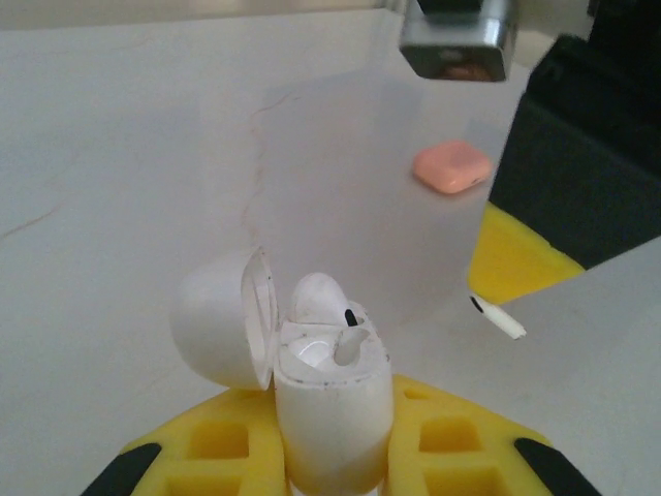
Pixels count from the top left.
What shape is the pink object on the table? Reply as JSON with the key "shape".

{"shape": "rounded square"}

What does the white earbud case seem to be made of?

Plastic

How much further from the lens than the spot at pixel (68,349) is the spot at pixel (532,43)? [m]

0.465 meters

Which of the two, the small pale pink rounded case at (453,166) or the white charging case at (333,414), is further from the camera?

The small pale pink rounded case

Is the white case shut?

No, it's open.

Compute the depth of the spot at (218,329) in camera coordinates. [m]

0.061 meters

